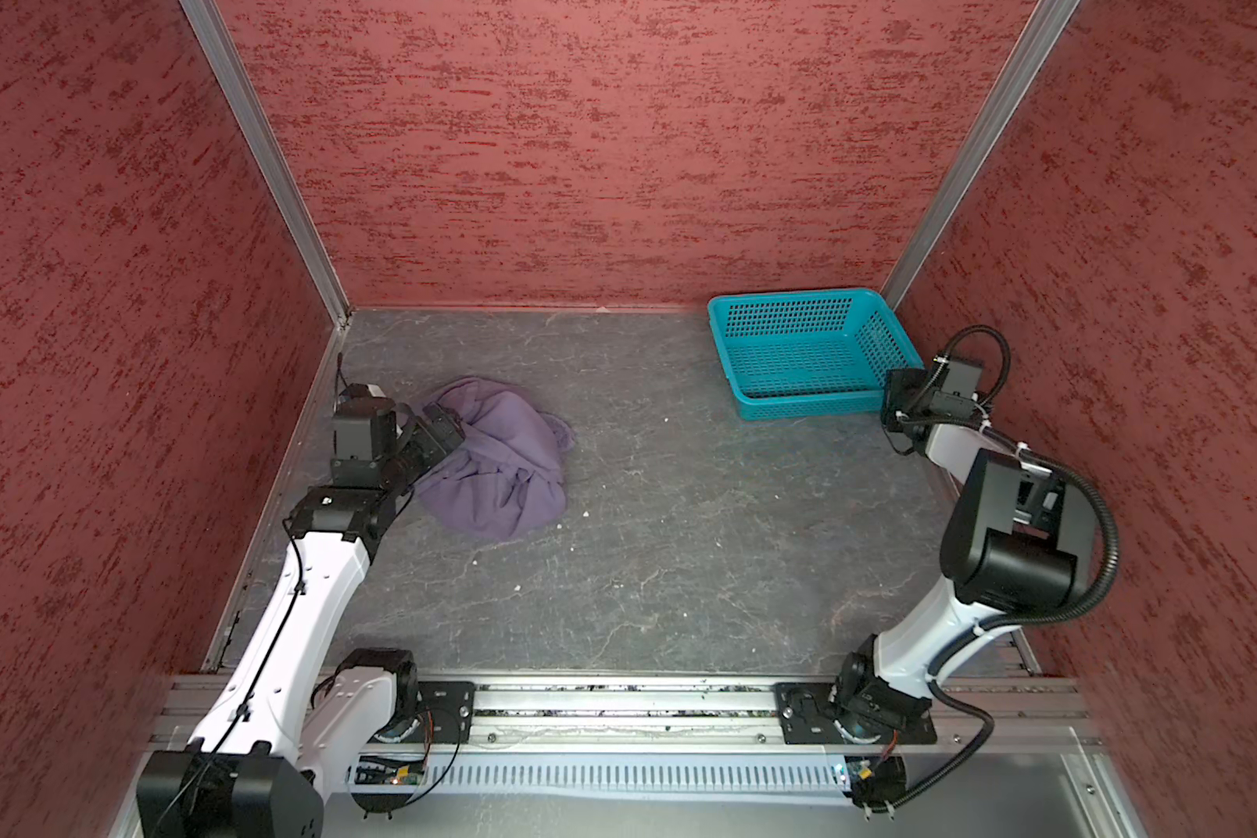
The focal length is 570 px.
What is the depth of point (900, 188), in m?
1.041
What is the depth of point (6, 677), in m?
0.548
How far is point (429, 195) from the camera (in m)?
1.043
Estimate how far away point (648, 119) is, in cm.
92.8
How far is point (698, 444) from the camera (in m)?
1.030
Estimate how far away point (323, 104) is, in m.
0.920
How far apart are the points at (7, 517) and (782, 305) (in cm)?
114.7
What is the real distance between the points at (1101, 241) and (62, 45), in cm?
126.0
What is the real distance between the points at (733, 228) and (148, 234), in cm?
93.3
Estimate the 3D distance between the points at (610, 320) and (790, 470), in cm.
47.6
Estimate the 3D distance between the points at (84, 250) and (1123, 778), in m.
1.399
